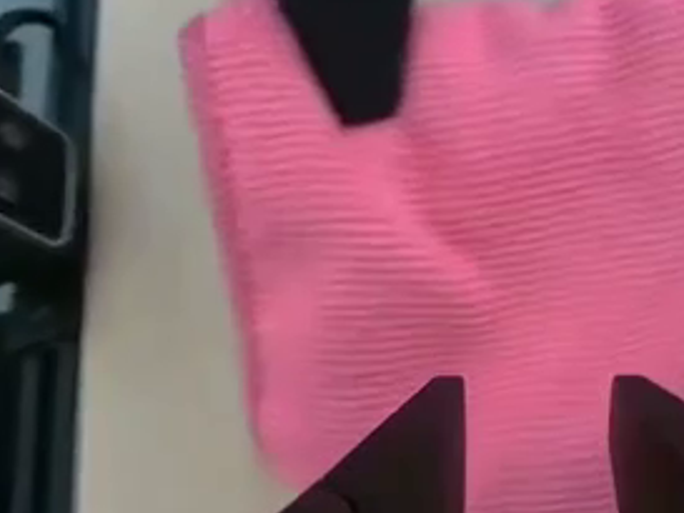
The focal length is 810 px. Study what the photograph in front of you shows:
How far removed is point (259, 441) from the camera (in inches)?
6.18

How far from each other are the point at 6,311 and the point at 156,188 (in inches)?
2.22

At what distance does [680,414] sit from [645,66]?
0.220 ft

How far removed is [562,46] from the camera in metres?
0.134

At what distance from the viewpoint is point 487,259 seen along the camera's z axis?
0.135 meters

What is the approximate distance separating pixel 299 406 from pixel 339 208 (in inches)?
1.46

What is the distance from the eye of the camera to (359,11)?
0.442 ft

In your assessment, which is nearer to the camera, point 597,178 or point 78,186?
point 597,178

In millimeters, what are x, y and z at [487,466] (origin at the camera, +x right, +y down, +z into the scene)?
(24, 34, 130)

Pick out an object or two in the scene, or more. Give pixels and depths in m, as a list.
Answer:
- soft pink microfiber towel (680, 226): 0.124 m

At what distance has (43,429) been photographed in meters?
0.235

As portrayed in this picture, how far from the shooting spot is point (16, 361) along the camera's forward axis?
250mm

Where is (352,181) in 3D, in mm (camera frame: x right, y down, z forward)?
(2, -13, 139)

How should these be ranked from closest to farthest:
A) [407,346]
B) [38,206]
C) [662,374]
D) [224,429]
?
[662,374] → [407,346] → [224,429] → [38,206]

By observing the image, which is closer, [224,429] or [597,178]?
[597,178]

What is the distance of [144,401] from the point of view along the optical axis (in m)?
0.222

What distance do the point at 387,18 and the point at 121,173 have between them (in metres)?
0.152

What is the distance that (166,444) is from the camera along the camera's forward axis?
213 millimetres
